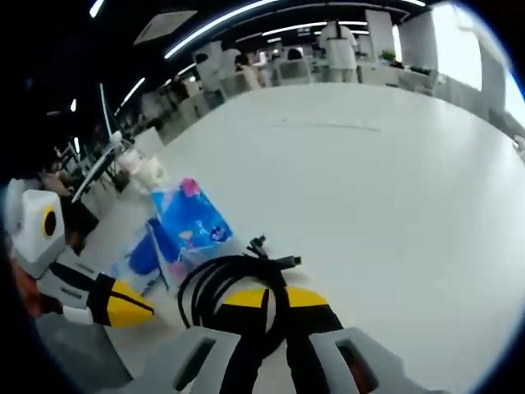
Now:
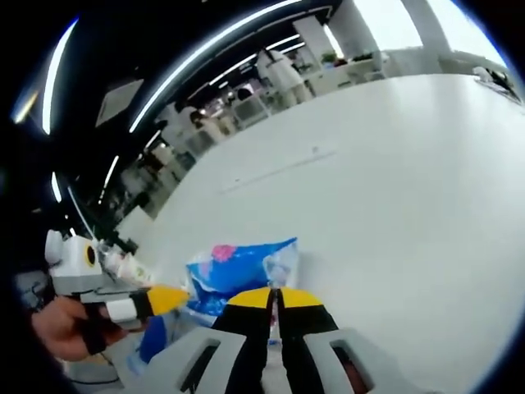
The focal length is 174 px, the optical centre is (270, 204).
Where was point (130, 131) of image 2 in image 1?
[165, 57]
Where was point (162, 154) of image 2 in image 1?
[190, 86]
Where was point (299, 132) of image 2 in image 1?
[349, 104]
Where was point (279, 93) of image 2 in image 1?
[328, 67]
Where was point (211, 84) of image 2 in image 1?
[263, 35]
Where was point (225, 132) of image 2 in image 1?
[261, 83]
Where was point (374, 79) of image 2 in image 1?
[422, 93]
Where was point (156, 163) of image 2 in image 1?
[183, 92]
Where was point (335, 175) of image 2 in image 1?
[378, 145]
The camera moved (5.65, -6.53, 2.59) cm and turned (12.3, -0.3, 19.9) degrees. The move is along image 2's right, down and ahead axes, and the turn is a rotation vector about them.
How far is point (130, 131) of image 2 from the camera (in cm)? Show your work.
Match in image 1: (165, 57)
Lens distortion: too large to triangulate
Depth ~ 311.6 cm
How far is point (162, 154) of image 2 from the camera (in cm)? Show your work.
Match in image 1: (190, 86)
Lens distortion: too large to triangulate
Depth ~ 341.9 cm
